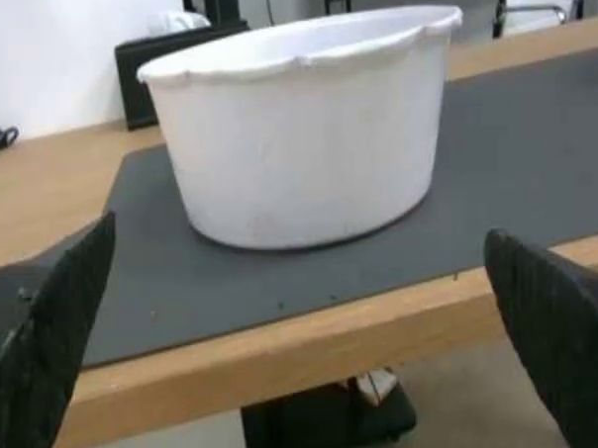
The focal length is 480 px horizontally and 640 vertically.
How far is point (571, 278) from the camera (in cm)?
9.4
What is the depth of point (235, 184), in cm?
29.6
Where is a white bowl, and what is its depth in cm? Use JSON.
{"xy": [299, 125], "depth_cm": 26.9}
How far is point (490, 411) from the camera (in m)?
1.276
